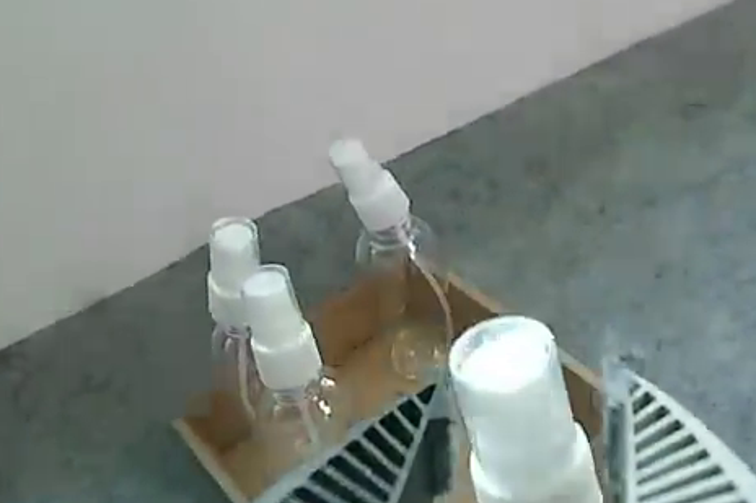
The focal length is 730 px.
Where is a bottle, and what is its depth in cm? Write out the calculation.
Pixel: (398, 249)
Opposite edges: (360, 267), (436, 242)
Size in pixels = √((436 - 360)² + (267 - 242)²) = 80 px
Real size ≈ 4.1 cm
Distance = focal length × real size / size in pixels = 730 × 4.1 / 80 = 37.4 cm
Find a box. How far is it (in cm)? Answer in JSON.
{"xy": [217, 433], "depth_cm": 37.1}
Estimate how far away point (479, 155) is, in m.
0.54
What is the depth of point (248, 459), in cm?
37.8
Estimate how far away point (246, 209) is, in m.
0.50
